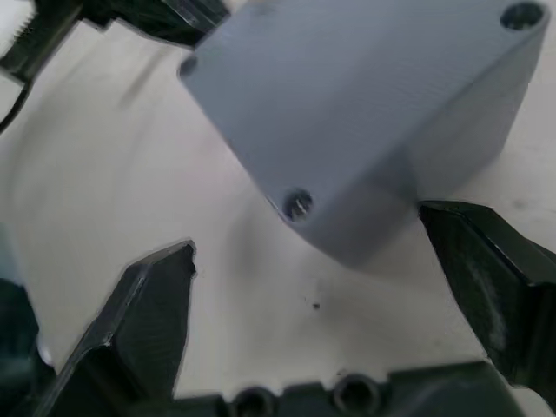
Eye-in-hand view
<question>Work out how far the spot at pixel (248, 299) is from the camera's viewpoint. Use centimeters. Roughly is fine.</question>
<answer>12</answer>
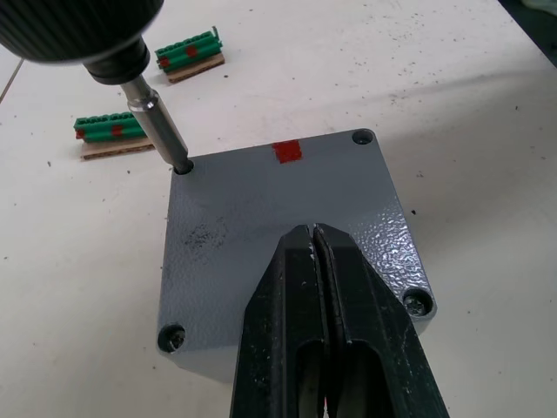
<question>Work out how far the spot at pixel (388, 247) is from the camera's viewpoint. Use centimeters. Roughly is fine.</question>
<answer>10</answer>
